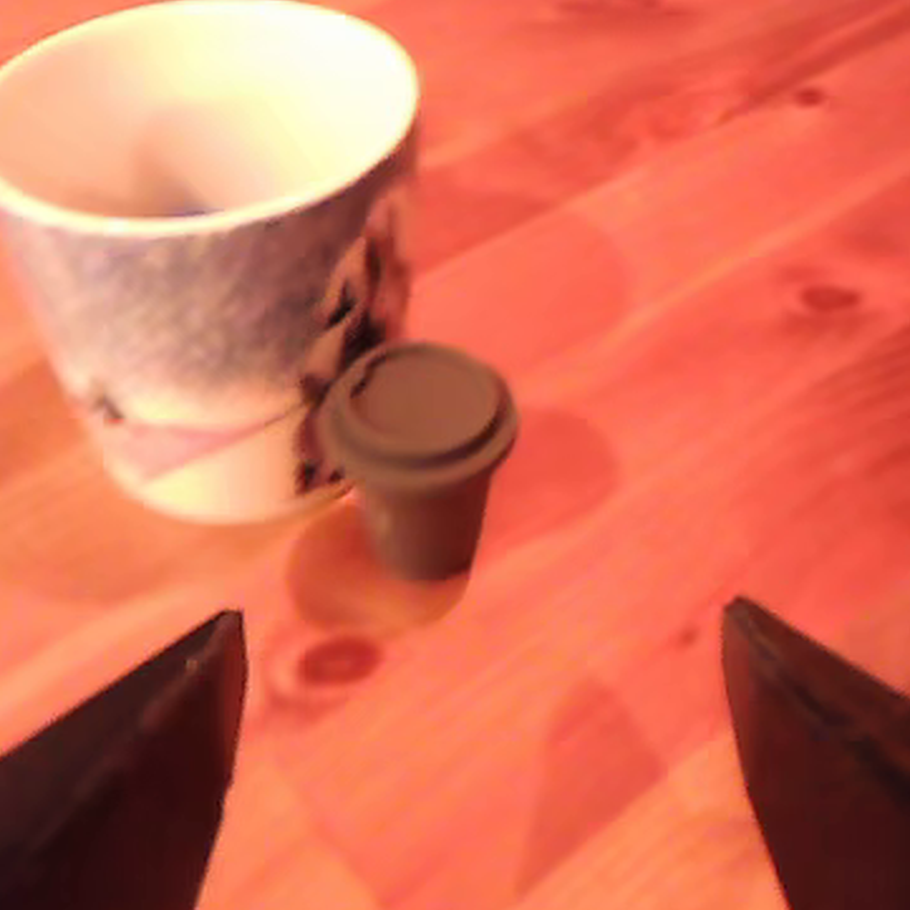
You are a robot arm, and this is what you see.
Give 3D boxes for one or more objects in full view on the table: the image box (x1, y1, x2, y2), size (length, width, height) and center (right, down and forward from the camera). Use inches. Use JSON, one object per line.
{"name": "small brown cup", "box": [318, 343, 517, 580], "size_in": [1.3, 1.3, 1.7], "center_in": [-0.3, 0.2, 8.7]}

